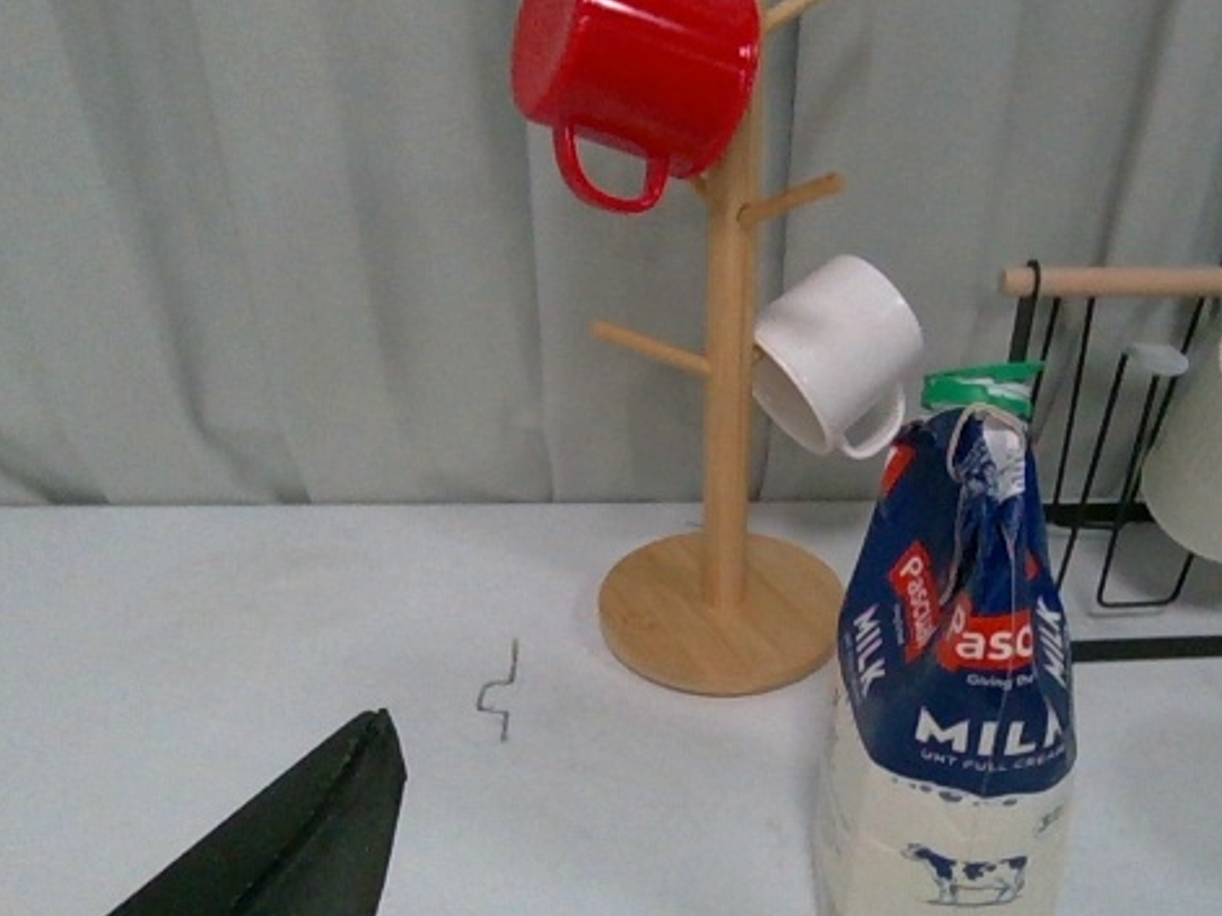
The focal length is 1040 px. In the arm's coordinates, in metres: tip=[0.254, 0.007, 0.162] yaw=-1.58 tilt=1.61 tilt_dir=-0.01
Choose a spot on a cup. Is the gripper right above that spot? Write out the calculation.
Cup: at (841, 338)
Going straight down, the gripper lands: below the image
Offset right in the image ≈ 0.050 m
Offset up in the image ≈ 0.350 m
Image right, in the arm's axes = (cos(yaw), sin(yaw)) = (cos(-1.58), sin(-1.58)) = (-0.009, -1.000)
Image up, in the arm's axes = (-sin(yaw), cos(yaw)) = (1.000, -0.009)
Move = offset right × image right + offset up × image up = 0.050 × (-0.009, -1.000) + 0.350 × (1.000, -0.009) = (0.350, -0.053) m
New position = tip + move = (0.254, 0.007) + (0.350, -0.053) = (0.604, -0.046) m
Distance to move = √(0.350² + (-0.053)²) = 0.354 m
Lined up (within 0.02 m)? 0.354 ≥ 0.02, so no
